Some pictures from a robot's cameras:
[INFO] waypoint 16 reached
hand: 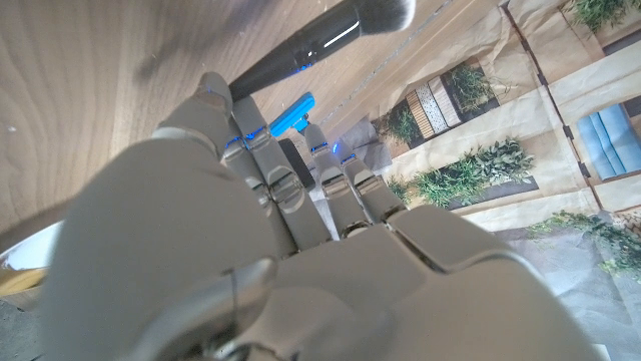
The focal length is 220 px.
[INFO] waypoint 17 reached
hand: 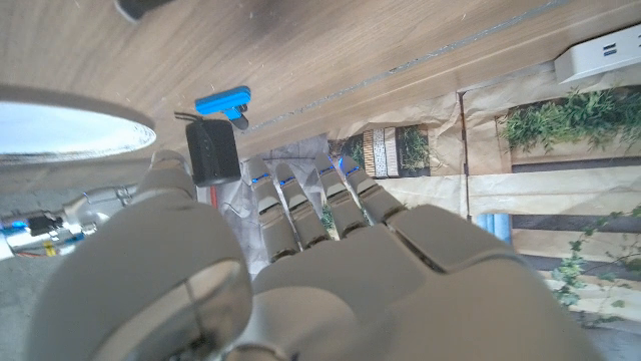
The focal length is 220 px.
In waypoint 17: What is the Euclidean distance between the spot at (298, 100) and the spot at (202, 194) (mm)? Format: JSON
{"value_mm": 910}
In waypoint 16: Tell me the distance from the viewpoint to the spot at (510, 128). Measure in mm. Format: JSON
{"value_mm": 492}
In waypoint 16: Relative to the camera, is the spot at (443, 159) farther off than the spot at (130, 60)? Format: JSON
{"value": true}
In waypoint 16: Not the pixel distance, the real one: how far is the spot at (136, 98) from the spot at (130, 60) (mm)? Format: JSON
{"value_mm": 31}
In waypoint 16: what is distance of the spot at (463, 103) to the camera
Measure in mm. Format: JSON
{"value_mm": 534}
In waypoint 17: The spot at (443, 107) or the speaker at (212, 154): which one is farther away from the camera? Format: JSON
{"value": "spot at (443, 107)"}
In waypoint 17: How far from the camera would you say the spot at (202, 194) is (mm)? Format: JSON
{"value_mm": 1101}
